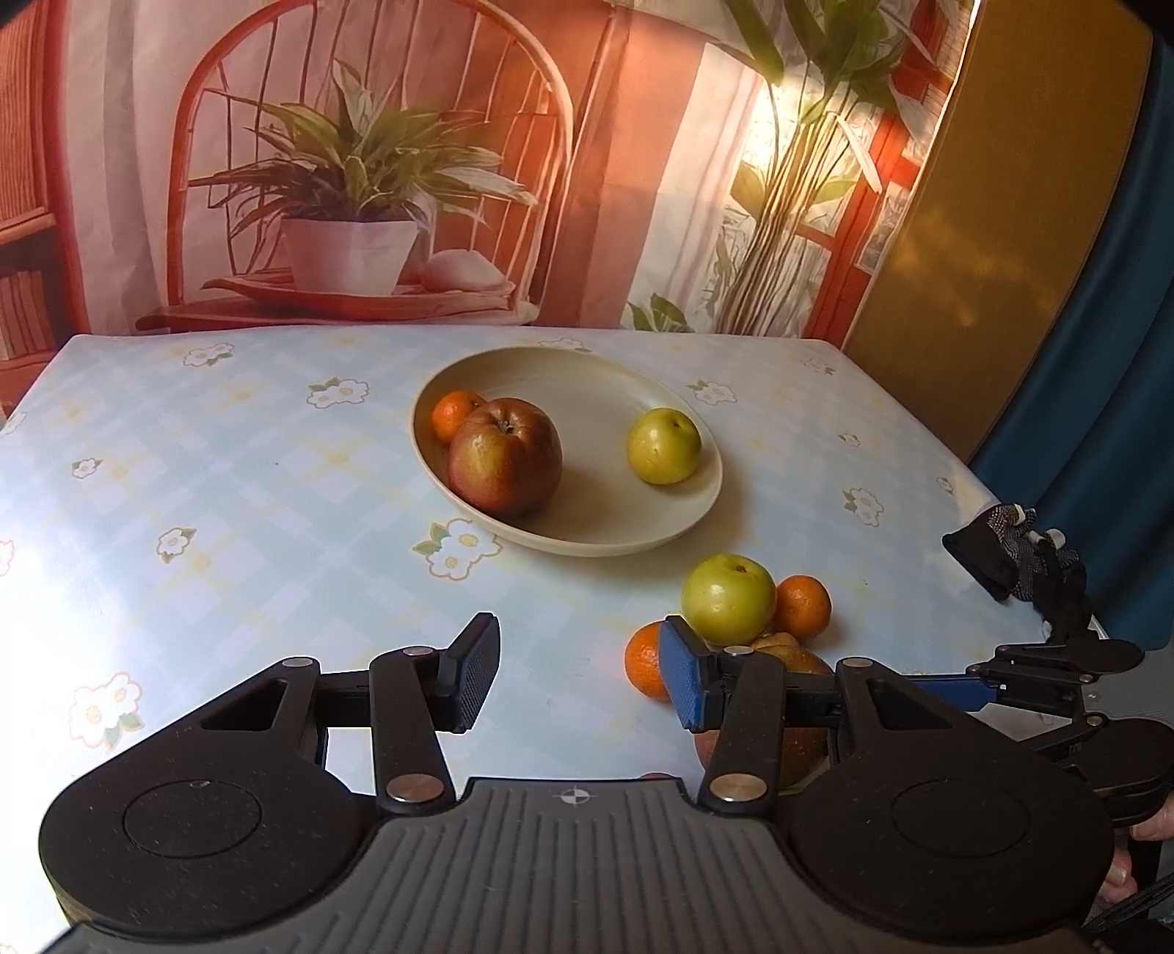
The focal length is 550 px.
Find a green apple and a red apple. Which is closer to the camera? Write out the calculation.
Green apple: pixel (662, 446), depth ≈ 32.2 cm
Red apple: pixel (507, 466), depth ≈ 26.3 cm
Compare the depths: 26.3 < 32.2
Closer: red apple
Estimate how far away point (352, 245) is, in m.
0.476
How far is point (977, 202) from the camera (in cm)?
54.7
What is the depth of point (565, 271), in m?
0.583
